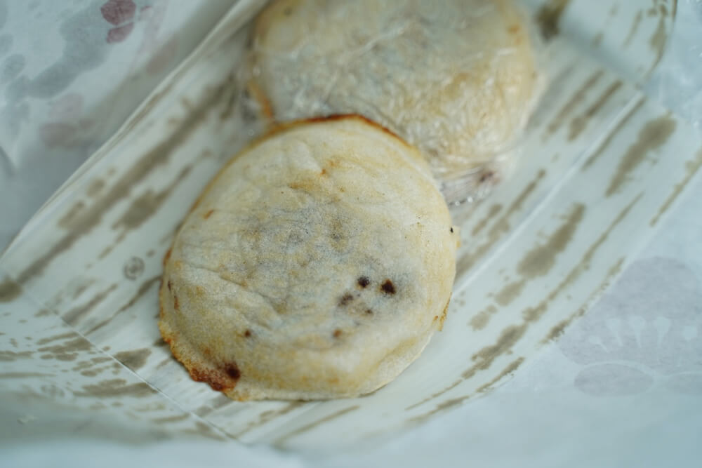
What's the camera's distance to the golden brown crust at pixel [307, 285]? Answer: Roughly 16.9cm.
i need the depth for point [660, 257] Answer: 20.0cm from the camera.
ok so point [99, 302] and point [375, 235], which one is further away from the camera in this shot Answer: The more distant is point [99, 302].
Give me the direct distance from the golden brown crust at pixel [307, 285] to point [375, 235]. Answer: Estimated: 1.9cm.
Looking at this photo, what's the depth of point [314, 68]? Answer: I'd estimate 19.9cm.
